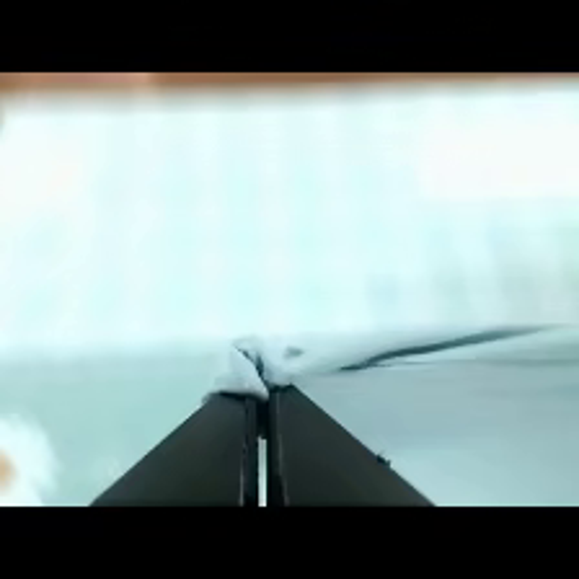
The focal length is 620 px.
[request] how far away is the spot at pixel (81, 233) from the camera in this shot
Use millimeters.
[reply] 657 millimeters
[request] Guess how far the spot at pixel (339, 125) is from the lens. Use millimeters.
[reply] 718 millimeters
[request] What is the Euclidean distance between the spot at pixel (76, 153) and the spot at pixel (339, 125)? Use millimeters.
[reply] 301 millimeters
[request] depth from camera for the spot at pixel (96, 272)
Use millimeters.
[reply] 639 millimeters
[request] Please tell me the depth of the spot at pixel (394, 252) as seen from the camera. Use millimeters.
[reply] 650 millimeters
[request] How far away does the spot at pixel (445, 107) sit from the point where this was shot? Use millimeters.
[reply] 730 millimeters
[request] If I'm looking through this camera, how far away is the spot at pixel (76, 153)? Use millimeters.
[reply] 698 millimeters
